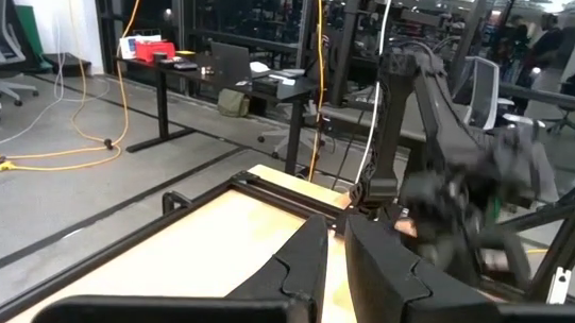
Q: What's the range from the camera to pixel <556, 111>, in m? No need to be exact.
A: Its depth is about 3.0 m.
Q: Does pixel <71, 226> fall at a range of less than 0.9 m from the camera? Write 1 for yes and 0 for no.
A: 0
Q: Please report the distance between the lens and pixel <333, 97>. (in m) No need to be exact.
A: 1.3 m or so.
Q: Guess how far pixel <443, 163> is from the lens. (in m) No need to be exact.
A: Around 0.5 m.
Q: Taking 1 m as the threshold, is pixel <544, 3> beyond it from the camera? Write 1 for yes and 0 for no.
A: 1
